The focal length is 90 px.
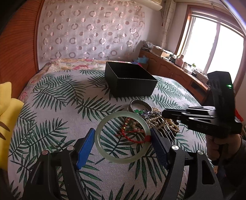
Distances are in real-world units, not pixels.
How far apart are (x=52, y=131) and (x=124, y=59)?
90.60 inches

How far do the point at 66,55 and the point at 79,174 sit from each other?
2180mm

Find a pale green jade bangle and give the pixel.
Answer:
(107,156)

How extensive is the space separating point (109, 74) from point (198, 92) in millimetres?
1320

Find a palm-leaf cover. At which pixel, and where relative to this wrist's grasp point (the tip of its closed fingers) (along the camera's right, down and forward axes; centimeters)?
(61, 107), offset (-13.8, -2.8, 5.1)

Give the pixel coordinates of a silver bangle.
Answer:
(139, 103)

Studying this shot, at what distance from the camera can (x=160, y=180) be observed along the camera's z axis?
112 millimetres

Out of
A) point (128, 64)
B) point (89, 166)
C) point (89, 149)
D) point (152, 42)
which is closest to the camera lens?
point (89, 149)

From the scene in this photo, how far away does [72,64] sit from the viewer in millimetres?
1047

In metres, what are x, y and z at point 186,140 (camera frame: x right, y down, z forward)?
(0.160, 0.089, 0.187)

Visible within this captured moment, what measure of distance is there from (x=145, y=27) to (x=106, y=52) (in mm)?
1152

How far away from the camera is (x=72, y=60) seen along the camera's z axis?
1.12 meters

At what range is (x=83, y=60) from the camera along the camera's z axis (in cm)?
119.0

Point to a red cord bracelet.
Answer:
(130,137)

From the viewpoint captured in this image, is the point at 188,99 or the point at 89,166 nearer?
the point at 89,166

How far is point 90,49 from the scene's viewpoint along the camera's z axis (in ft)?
5.55

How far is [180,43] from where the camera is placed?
1.42 meters

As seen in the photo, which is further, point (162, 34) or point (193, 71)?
point (162, 34)

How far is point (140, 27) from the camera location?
1620 mm

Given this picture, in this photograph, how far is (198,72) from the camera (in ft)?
3.99

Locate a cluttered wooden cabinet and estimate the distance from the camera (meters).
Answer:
(176, 67), 1.283 meters

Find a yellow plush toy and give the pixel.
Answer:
(7,104)

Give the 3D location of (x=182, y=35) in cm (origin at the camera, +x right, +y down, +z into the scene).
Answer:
(127.3, -146.3, 130.1)
